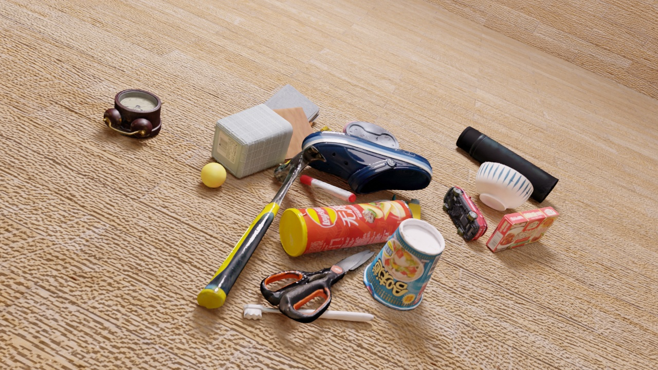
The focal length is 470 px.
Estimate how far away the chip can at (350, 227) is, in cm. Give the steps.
Opposite edges: (279, 228), (420, 217)
Real size parallel to the image plane ≈ 22.3 cm
Size in the image = √((420 − 279)² + (228 − 217)²) = 141 px
Depth = focal length × real size ÷ size in the image = 470 × 22.3 ÷ 141 = 74.3 cm
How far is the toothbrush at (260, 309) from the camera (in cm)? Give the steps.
Opposite edges: (243, 312), (371, 314)
Real size parallel to the image plane ≈ 16.9 cm
Size in the image = √((371 − 243)² + (314 − 312)²) = 128 px
Depth = focal length × real size ÷ size in the image = 470 × 16.9 ÷ 128 = 62.1 cm
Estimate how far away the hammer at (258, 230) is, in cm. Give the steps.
Opposite edges: (315, 147), (203, 306)
Real size parallel to the image plane ≈ 28.2 cm
Size in the image = √((315 − 203)² + (306 − 147)²) = 194 px
Depth = focal length × real size ÷ size in the image = 470 × 28.2 ÷ 194 = 68.3 cm
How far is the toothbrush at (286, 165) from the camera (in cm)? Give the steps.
Opposite edges: (325, 126), (276, 178)
Real size parallel to the image plane ≈ 13.8 cm
Size in the image = √((325 − 276)² + (178 − 126)²) = 71 px
Depth = focal length × real size ÷ size in the image = 470 × 13.8 ÷ 71 = 91.4 cm
